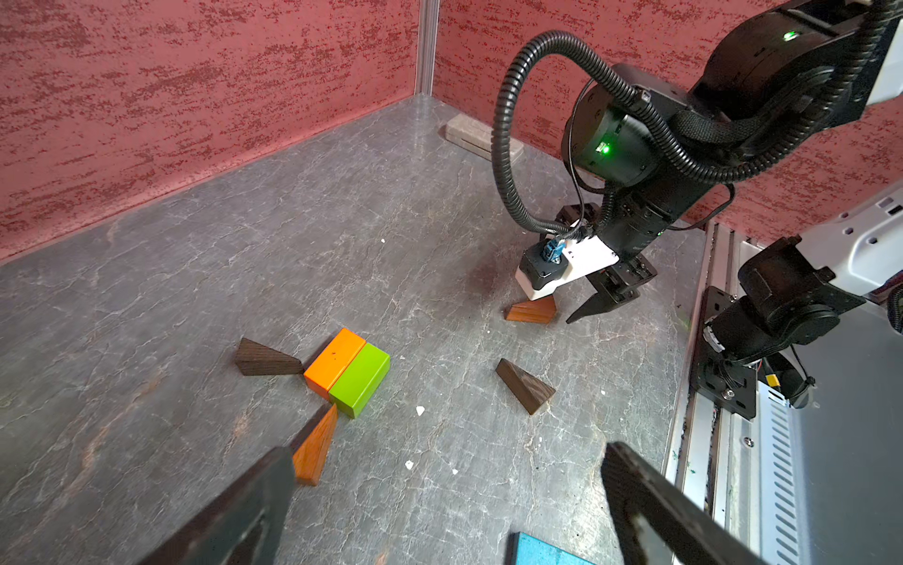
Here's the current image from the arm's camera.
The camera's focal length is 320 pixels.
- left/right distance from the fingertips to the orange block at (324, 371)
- 0.121 m left
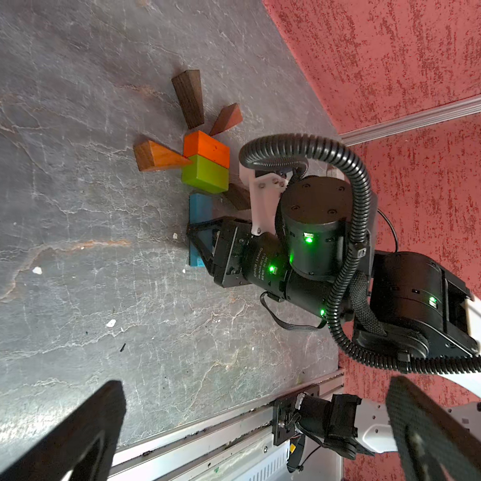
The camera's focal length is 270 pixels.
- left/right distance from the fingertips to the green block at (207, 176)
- 0.064 m left
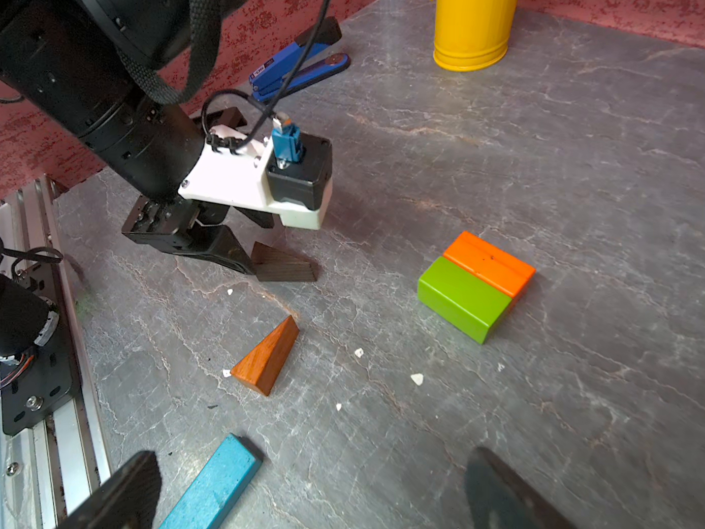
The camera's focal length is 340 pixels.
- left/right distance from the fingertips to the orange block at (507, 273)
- 0.148 m right
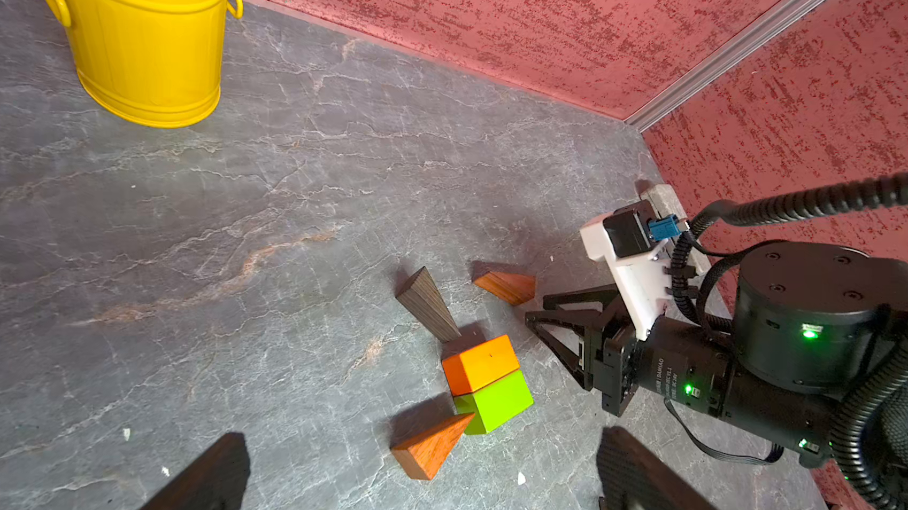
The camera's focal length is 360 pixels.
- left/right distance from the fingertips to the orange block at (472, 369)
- 0.040 m right
